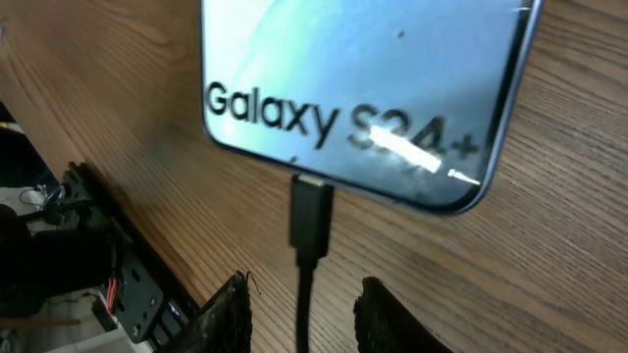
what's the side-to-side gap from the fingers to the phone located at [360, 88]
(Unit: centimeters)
1.0 centimeters to the right.
